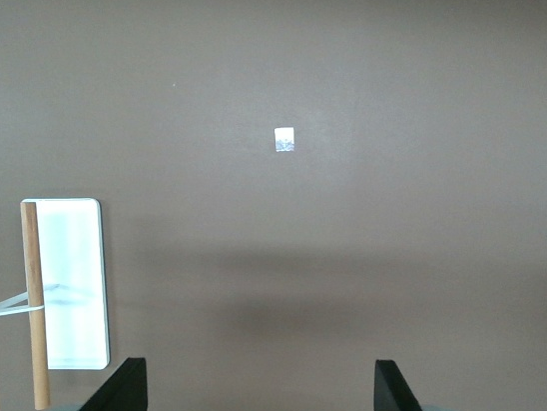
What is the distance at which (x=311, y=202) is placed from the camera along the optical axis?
52.0 cm

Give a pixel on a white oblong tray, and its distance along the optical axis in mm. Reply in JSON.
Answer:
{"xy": [72, 278], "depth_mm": 541}

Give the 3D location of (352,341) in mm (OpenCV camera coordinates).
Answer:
(111, 189, 528)

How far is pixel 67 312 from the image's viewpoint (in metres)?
0.544

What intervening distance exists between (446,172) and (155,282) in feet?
1.391

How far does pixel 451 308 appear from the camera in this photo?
0.517m

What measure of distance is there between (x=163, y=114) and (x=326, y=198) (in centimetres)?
24.5

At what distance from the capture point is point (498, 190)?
1.652ft

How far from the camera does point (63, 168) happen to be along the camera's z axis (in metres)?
0.538

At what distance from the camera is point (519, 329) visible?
1.682 feet

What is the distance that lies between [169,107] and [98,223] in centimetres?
18.4

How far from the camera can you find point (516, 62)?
492mm

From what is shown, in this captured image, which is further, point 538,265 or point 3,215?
point 3,215

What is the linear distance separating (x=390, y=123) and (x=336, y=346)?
0.312m

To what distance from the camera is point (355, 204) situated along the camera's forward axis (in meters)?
0.517

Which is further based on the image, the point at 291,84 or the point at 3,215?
the point at 3,215

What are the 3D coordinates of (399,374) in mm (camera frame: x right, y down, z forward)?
(45, 60, 132)
